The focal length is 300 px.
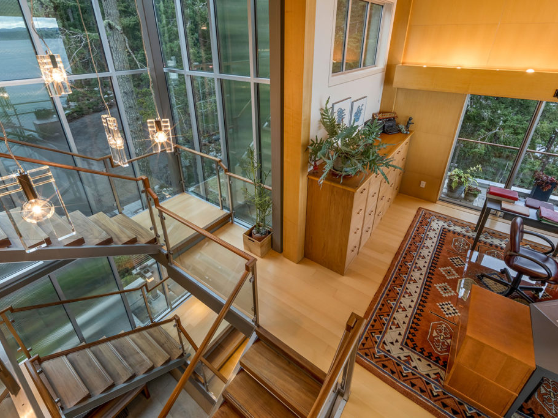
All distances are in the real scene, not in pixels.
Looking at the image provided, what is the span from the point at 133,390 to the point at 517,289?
6103 millimetres

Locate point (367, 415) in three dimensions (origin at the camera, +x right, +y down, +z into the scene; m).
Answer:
(0.81, 1.88, 2.68)

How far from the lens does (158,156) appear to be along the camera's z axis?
17.8ft

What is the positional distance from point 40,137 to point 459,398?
19.3 feet

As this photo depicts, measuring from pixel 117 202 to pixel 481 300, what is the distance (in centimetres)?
493

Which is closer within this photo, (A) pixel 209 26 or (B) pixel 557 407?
(B) pixel 557 407

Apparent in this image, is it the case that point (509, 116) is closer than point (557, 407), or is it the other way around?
point (557, 407)

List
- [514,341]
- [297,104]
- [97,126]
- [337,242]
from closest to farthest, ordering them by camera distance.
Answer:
[514,341], [297,104], [337,242], [97,126]

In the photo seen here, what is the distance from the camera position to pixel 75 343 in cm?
500

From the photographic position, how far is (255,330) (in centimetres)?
338

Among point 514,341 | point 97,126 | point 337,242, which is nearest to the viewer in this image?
point 514,341

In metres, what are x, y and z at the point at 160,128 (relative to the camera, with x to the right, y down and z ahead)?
(-1.37, -0.93, 3.42)

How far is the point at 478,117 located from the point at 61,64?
19.5 feet

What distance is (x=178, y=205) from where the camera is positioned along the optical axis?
5519 millimetres

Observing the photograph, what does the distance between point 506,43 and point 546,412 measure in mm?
4774

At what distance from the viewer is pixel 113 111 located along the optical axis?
4805 millimetres

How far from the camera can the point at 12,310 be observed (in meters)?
3.75

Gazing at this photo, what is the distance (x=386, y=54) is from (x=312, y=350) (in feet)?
16.4

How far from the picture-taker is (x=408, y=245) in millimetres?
4753

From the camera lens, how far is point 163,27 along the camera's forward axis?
4843 mm

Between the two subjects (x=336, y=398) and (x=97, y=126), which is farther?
(x=97, y=126)

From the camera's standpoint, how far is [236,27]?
13.3ft

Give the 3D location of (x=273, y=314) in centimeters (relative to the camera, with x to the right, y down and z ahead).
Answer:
(-6, 126, 351)
